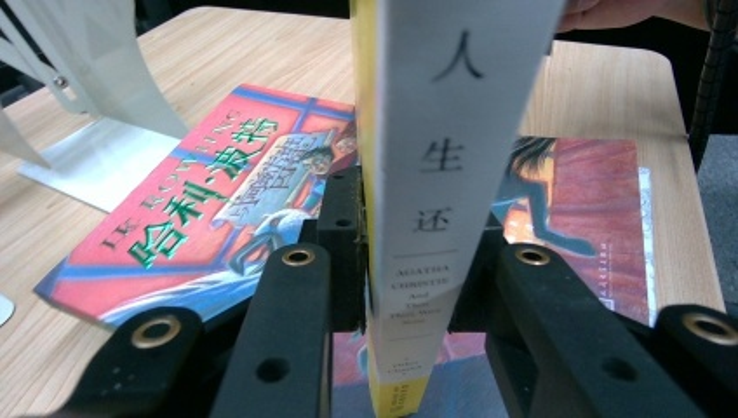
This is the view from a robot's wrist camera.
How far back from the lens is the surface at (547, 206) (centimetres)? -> 17.7 cm.
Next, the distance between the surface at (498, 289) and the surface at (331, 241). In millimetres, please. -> 37 mm.
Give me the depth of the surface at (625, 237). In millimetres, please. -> 158 mm.
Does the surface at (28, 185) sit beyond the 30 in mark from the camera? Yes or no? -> No.
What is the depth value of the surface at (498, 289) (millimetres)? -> 79 mm.
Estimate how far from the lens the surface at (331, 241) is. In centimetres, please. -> 8.2 cm.
